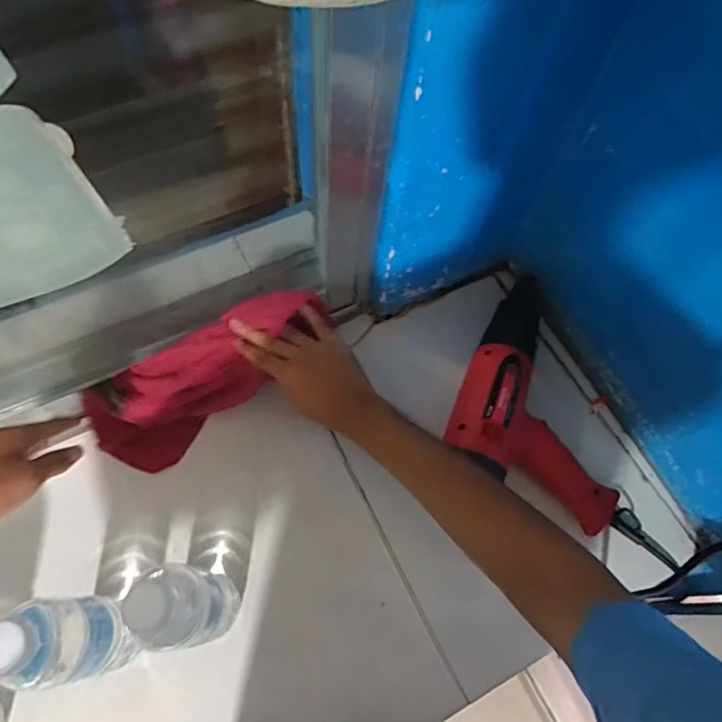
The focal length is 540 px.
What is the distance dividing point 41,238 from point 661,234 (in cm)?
50.1

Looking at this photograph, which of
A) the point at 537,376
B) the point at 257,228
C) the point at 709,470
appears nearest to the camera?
the point at 709,470

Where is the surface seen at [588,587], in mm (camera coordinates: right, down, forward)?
(155, 154, 366)

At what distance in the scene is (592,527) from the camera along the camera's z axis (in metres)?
0.546

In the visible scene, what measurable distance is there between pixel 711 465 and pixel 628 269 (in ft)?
0.685

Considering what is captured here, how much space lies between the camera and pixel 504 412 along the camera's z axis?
0.547 metres

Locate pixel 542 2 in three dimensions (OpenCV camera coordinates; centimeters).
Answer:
(12.7, -25.1, 37.6)

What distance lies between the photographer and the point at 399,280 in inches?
24.07

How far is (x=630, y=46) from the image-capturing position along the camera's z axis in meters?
0.429

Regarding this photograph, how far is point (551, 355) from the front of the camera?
2.124 feet

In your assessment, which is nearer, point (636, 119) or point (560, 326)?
point (636, 119)

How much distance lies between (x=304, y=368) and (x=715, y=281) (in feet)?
1.215

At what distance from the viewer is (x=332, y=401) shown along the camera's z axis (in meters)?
0.523

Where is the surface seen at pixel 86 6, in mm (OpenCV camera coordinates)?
(-273, -353, 536)

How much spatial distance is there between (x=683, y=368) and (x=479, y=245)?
0.256 metres

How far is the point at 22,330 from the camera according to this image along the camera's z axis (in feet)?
2.049

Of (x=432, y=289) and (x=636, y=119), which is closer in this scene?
(x=636, y=119)

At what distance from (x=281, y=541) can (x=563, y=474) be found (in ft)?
0.967

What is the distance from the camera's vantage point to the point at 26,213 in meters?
0.354

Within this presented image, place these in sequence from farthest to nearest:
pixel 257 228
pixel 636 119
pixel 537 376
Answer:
pixel 257 228, pixel 537 376, pixel 636 119

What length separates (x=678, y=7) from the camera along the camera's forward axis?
38.1 centimetres

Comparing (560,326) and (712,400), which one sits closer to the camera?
(712,400)

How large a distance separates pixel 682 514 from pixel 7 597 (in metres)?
0.697
